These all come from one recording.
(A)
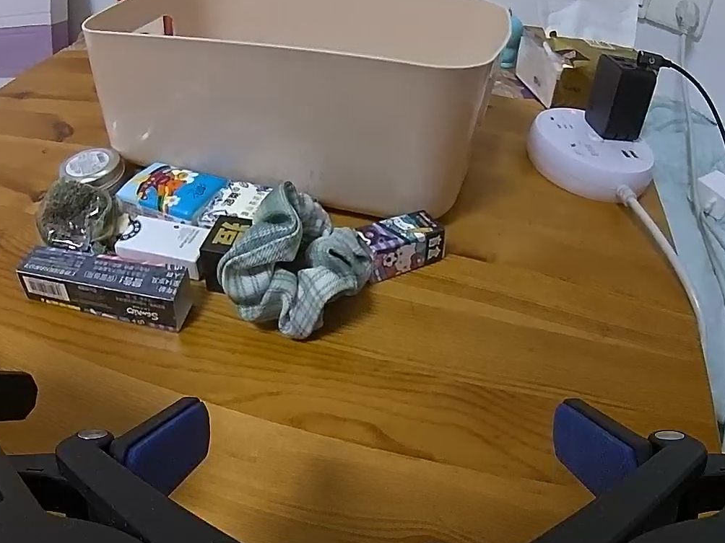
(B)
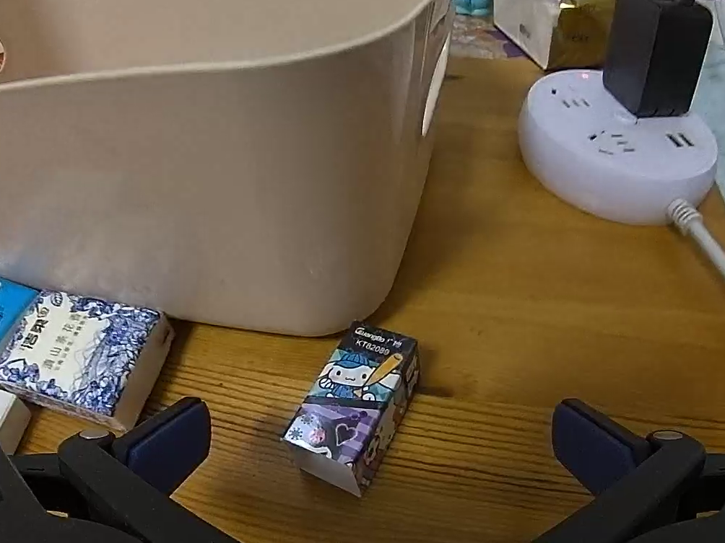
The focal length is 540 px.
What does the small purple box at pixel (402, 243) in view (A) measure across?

Roughly 3.3 centimetres

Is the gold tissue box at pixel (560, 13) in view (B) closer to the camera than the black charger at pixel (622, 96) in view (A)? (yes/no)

Yes

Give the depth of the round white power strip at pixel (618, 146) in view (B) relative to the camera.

Roughly 23.9 centimetres

